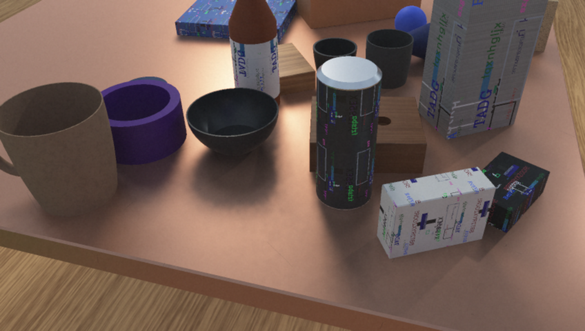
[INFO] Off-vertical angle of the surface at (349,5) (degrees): 0
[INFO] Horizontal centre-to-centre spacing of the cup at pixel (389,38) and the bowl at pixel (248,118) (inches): 9.0
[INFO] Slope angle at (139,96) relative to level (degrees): 90
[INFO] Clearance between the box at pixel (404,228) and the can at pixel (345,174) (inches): 1.4
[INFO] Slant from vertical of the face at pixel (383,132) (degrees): 90
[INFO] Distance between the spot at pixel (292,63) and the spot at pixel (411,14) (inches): 8.0
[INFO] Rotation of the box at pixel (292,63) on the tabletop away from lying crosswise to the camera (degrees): 71
